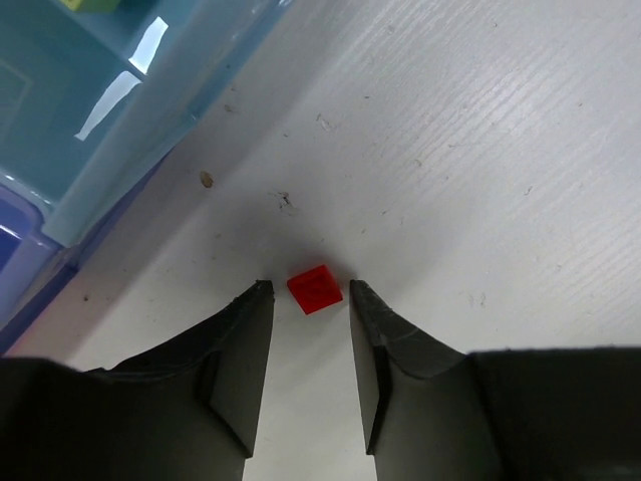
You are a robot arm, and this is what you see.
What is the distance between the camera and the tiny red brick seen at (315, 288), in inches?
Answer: 5.7in
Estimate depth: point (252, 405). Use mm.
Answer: 109mm
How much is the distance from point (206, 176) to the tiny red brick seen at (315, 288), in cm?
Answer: 5.5cm
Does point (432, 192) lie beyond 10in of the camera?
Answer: No
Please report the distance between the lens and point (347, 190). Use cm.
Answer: 13.2cm
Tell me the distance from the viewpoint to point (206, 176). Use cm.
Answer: 12.8cm
